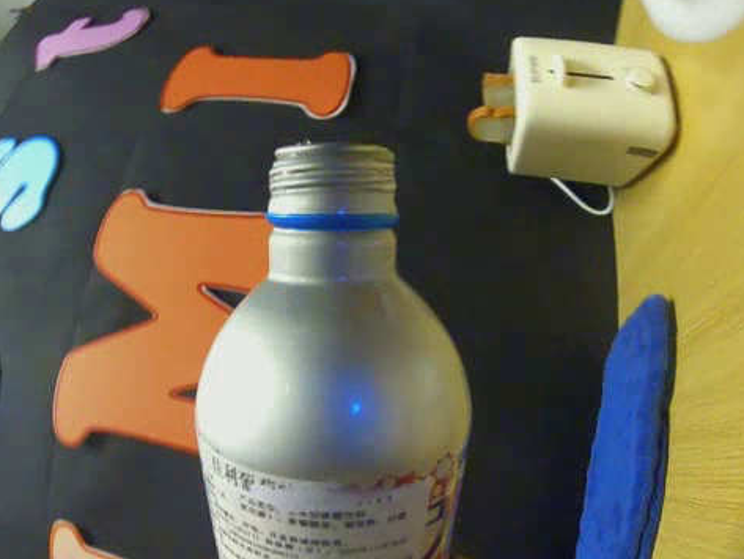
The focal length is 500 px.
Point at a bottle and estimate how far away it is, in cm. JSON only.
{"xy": [334, 394], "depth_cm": 8.4}
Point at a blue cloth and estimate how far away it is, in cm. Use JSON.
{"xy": [628, 449], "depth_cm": 31.7}
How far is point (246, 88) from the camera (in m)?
0.58
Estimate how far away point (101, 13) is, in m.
0.64
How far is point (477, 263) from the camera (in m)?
0.50
